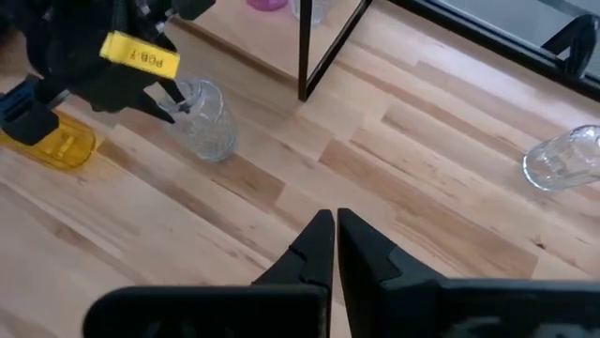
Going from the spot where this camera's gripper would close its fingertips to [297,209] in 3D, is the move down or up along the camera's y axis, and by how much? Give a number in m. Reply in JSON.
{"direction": "down", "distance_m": 0.031}

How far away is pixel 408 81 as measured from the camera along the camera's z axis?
42.2 cm

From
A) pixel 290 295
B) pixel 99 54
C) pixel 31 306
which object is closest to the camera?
pixel 290 295

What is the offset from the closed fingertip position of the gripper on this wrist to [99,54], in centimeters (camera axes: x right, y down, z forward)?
(-14.4, -9.2, 8.6)

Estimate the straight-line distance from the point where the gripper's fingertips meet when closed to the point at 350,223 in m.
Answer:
0.019

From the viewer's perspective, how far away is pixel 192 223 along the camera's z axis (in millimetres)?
360

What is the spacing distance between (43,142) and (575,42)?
66.8cm

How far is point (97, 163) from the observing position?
14.80 inches

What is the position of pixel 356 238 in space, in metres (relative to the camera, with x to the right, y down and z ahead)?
(0.013, 0.018, 0.079)

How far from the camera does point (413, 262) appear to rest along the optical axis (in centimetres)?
6.7

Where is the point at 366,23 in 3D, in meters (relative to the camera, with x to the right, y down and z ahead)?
(0.088, -0.214, 0.445)

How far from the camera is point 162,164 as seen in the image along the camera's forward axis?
379 mm

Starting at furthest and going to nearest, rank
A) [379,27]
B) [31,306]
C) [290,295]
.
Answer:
[379,27], [31,306], [290,295]

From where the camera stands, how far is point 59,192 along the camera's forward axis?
365 mm

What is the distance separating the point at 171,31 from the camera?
1.409 ft

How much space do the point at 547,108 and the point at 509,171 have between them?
4.53 inches

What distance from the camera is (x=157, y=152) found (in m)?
0.383

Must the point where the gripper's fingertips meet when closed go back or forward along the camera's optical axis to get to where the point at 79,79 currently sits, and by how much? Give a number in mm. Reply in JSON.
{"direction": "forward", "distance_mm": 98}

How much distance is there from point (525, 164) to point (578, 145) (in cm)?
7.3

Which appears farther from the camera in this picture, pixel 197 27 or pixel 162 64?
pixel 197 27

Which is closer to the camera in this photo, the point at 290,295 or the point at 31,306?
the point at 290,295

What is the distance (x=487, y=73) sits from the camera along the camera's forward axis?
1.407 ft

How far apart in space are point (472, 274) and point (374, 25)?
358mm

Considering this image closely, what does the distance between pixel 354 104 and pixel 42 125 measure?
12.86 inches

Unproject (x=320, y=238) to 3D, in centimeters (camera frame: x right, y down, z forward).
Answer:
(0.4, 1.8, 7.9)

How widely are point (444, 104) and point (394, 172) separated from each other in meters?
0.124
